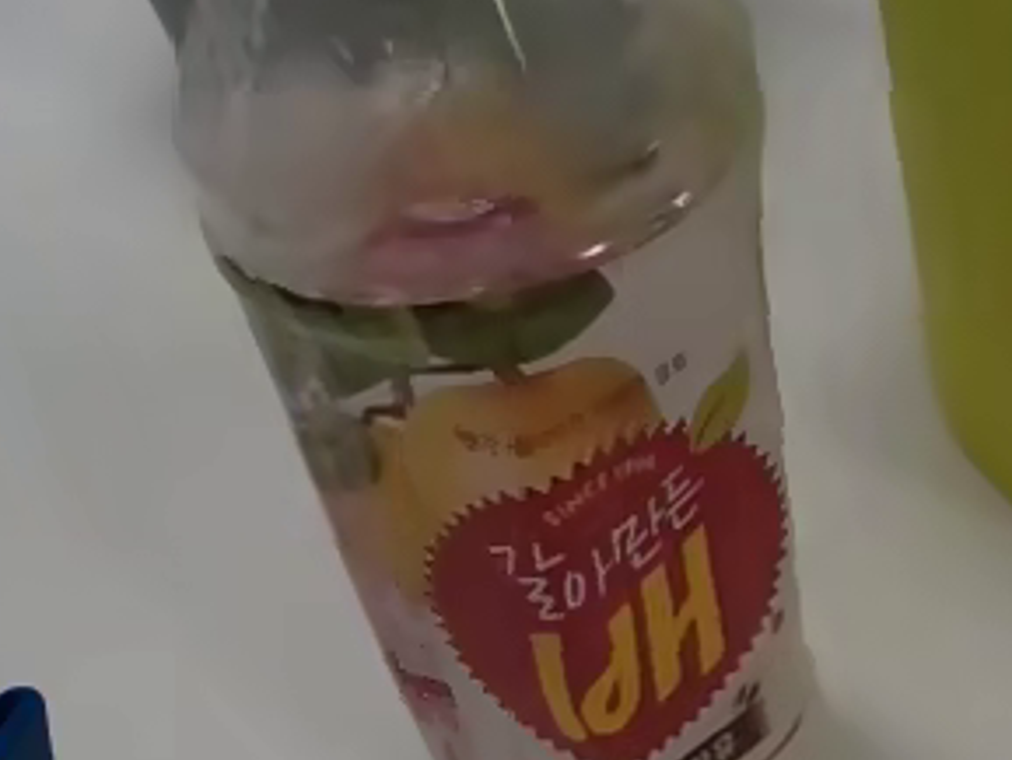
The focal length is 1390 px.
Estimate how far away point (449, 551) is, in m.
0.17
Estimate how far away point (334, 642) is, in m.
0.30
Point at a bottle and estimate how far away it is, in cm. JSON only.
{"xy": [481, 162], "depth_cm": 13.7}
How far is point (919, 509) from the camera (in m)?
0.31
